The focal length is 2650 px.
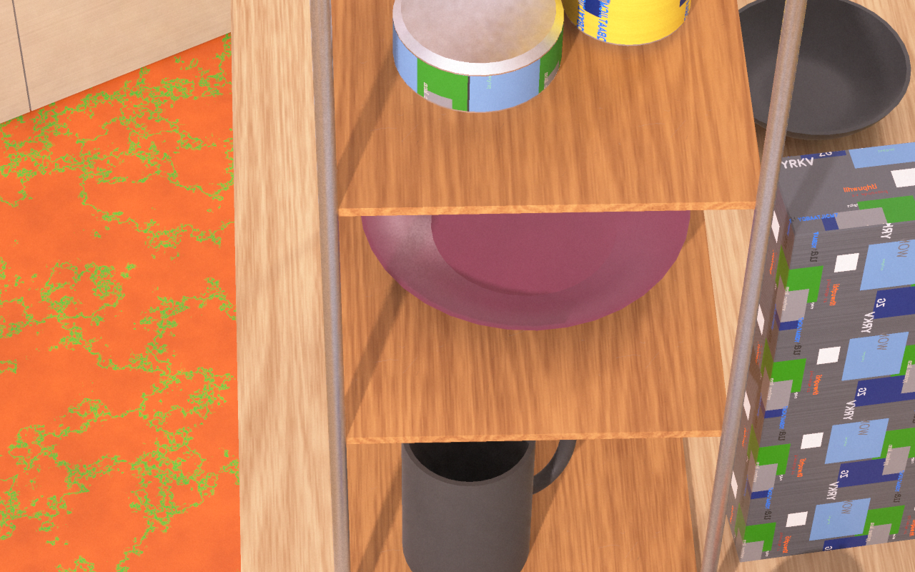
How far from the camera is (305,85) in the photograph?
1848 mm

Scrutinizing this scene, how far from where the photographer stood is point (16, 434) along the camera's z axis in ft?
8.610

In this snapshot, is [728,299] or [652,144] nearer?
[652,144]

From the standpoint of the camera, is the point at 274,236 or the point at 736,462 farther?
the point at 274,236

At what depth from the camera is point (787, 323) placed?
1.422 meters

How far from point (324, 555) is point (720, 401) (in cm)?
29.3

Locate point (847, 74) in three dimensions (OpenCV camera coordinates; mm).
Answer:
(273, -148, 1855)

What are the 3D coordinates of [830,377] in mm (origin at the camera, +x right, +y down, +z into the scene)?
(206, 51, 1467)

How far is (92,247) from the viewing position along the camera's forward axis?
278.0cm

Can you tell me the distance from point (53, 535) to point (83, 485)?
0.064m

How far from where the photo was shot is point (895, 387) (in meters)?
1.485

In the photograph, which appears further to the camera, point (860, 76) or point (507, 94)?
point (860, 76)

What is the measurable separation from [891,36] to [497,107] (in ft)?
1.989

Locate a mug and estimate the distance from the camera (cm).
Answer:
[472,510], 150.5 cm

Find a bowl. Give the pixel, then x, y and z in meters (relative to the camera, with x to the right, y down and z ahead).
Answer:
(831, 67), at (0.262, -0.153, 1.859)

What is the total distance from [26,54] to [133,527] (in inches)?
22.59

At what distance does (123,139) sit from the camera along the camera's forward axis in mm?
2878

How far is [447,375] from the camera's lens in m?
1.446

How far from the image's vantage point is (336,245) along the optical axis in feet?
4.234
